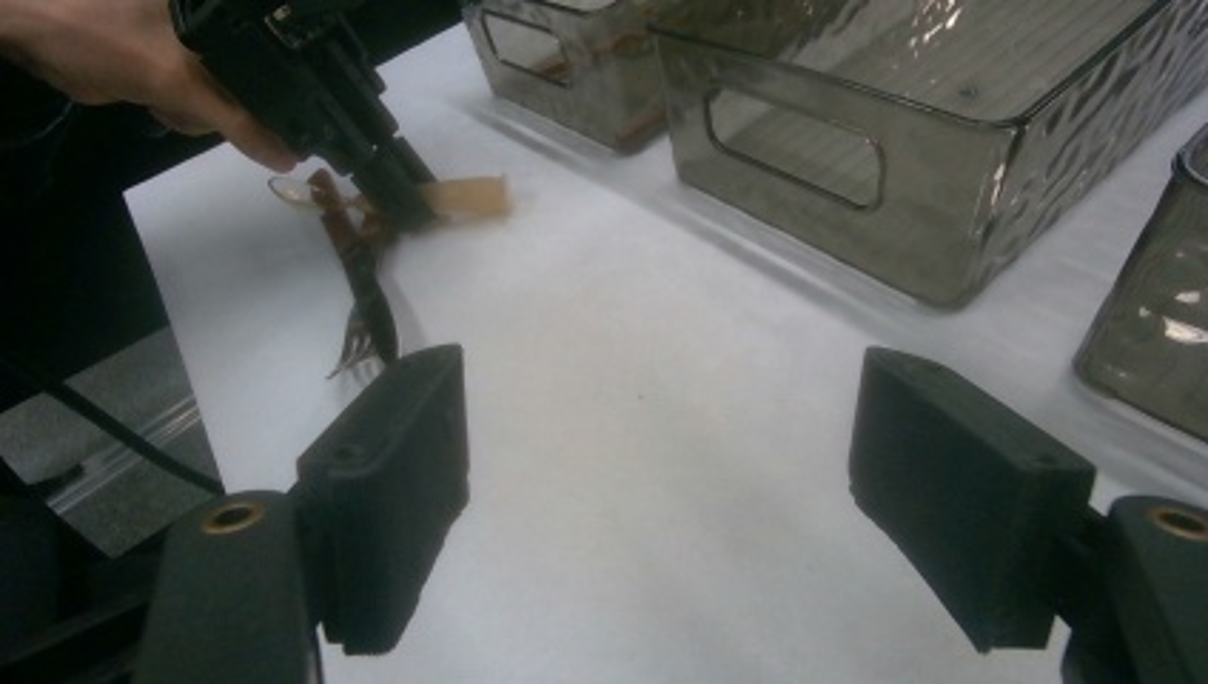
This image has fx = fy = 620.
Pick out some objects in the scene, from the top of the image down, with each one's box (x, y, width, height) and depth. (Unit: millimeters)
1. gray translucent plastic bin: [652, 0, 556, 308]; 186 mm
2. gray translucent plastic bin: [462, 0, 219, 151]; 303 mm
3. gray translucent plastic bin: [1074, 125, 134, 317]; 168 mm
4. metal fork: [308, 168, 91, 211]; 282 mm

